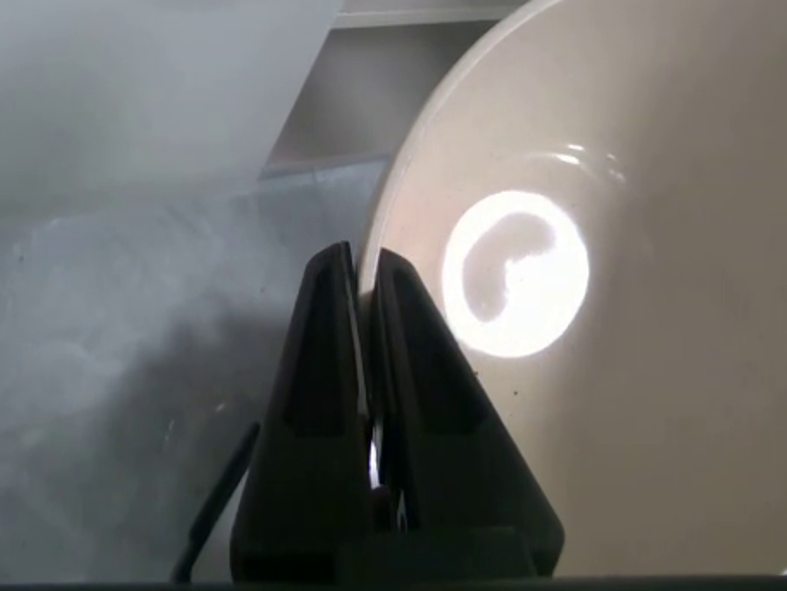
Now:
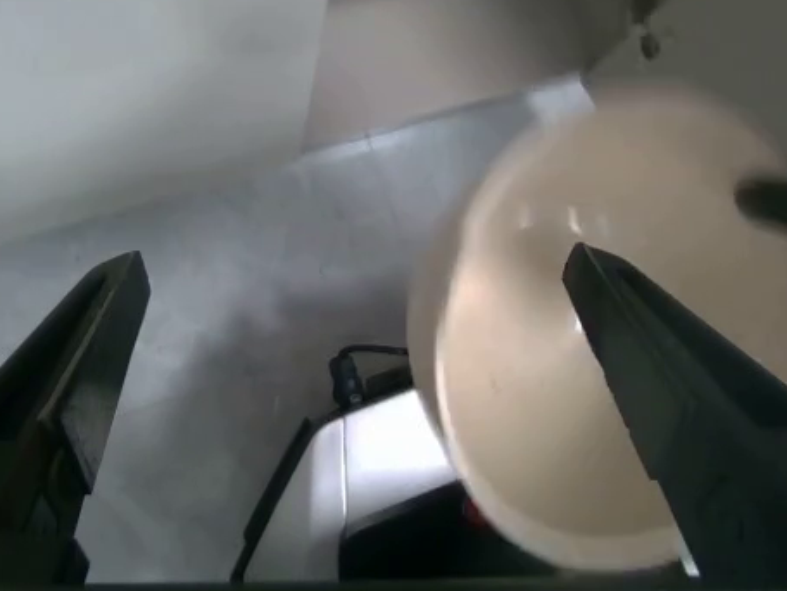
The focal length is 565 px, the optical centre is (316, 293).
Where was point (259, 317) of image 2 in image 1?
[200, 329]
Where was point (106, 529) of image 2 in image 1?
[29, 538]
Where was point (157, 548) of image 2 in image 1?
[83, 558]
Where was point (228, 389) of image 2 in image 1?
[166, 398]
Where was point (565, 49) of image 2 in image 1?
hidden
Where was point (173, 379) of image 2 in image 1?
[111, 386]
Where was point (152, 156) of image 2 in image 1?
[126, 166]
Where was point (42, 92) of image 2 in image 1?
[52, 95]
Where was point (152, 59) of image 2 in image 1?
[160, 79]
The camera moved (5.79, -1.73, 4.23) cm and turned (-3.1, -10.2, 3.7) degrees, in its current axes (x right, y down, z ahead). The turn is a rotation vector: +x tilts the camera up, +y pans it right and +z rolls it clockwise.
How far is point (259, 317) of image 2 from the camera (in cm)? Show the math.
Match in image 1: (200, 329)
Lens distortion: small
Corrected for the turn = (200, 329) rotated by (3.1, 10.2, -3.7) degrees = (304, 302)
Shift in x = 304 - 259 = 45 px
Pixels from centre = 304 - 316 = -12 px
Depth = (focal length * move right - pixels from centre * move ahead) / shift = (565 * 5.79 - (-12) * 4.23) / 45 = (3271.35 - (-50.76)) / 45 = 3322.11 / 45 = 73.8 cm
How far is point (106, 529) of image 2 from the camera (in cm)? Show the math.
Match in image 1: (29, 538)
Lens distortion: small
Corrected for the turn = (29, 538) rotated by (3.1, 10.2, -3.7) degrees = (164, 501)
Shift in x = 164 - 106 = 58 px
Pixels from centre = 164 - 316 = -152 px
Depth = (focal length * move right - pixels from centre * move ahead) / shift = (565 * 5.79 - (-152) * 4.23) / 58 = (3271.35 - (-642.96)) / 58 = 3914.31 / 58 = 67.5 cm
